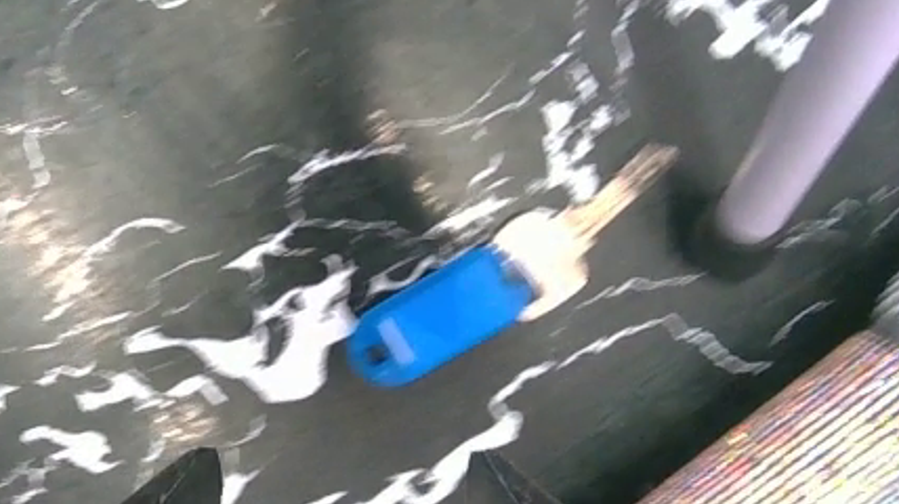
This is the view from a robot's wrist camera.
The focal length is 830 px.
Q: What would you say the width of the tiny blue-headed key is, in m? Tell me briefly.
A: Looks like 0.021 meters.
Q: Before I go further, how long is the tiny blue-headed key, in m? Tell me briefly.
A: It's 0.047 meters long.
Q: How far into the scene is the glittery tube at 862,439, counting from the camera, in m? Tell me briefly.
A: I'd say 0.186 meters.
